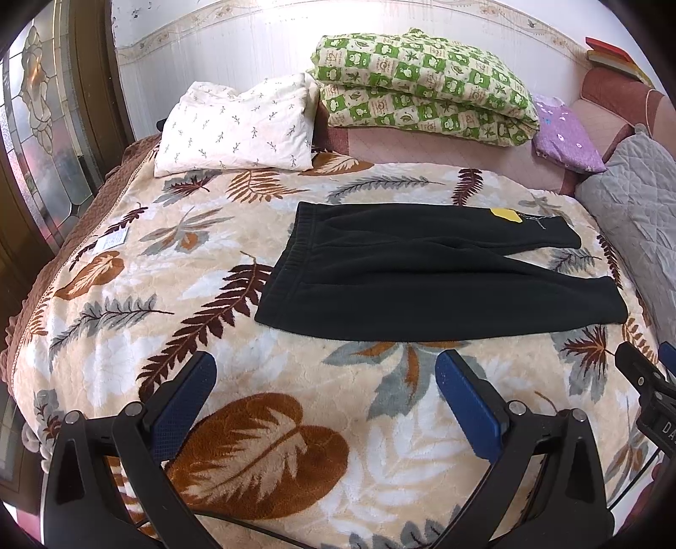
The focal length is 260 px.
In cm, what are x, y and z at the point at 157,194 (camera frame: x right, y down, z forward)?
(-39.3, -19.4, 49.7)

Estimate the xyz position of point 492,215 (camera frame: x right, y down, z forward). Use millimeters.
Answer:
(294, -108, 381)

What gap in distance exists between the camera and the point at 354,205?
1.289 ft

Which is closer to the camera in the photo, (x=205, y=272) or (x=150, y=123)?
(x=205, y=272)

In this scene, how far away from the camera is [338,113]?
47.3cm

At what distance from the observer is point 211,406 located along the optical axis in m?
0.188

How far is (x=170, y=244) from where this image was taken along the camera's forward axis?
1.165 ft

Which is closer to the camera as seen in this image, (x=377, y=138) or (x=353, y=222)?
(x=353, y=222)

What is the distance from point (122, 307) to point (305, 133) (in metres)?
0.469

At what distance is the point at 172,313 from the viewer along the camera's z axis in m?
0.259

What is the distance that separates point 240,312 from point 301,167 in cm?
35.4

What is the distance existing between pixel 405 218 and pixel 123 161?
805 mm

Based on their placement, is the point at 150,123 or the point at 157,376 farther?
the point at 150,123

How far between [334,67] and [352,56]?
4.0cm

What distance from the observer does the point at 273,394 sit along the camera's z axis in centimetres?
20.3

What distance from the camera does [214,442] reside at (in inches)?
6.51

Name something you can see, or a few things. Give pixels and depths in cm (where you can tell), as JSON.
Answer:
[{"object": "wooden glass-panelled door", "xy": [47, 127]}, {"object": "folded green checked quilt", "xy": [423, 85], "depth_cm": 36.0}, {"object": "grey quilted pillow", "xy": [634, 211]}, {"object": "white pillow", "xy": [237, 127], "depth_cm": 46.0}, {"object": "leaf-patterned blanket", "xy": [262, 380], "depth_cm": 21.2}, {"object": "yellow tag", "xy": [507, 214], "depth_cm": 38.5}]

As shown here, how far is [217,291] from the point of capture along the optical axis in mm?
286
